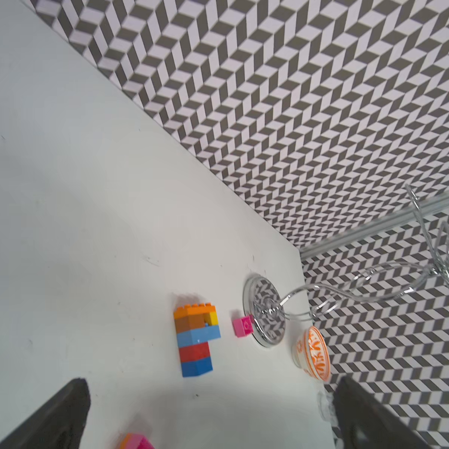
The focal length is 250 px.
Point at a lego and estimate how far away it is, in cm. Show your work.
Location: (192, 353)
Endpoints: (179, 356), (208, 349)
Apparent size = sqrt((208 - 179)^2 + (356 - 349)^2) = 30 px
Real size: about 4.3 cm
Depth = focal length * real size / apparent size = 250 * 4.3 / 30 = 35.8 cm
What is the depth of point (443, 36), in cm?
41.7
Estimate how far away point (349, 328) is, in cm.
79.0
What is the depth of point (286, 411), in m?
0.520
